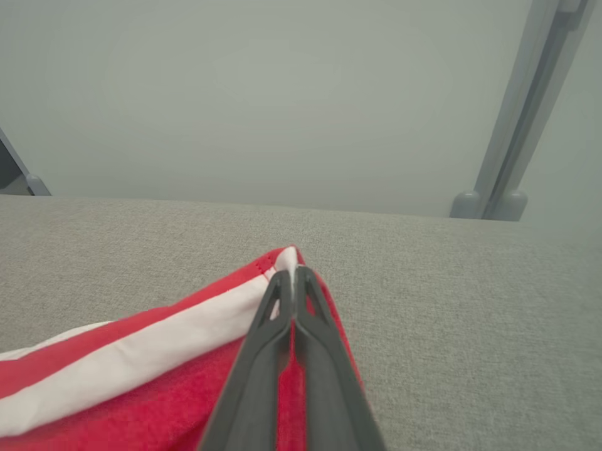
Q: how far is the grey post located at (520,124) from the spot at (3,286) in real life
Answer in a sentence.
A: In the real scene, the spot at (3,286) and the grey post located at (520,124) are separated by 23.4 inches, point to point.
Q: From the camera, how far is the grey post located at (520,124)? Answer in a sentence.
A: The camera sees the grey post located at (520,124) at a depth of 17.5 inches.
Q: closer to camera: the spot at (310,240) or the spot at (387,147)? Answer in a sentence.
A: Between the spot at (310,240) and the spot at (387,147), the lens is nearest to the spot at (310,240).
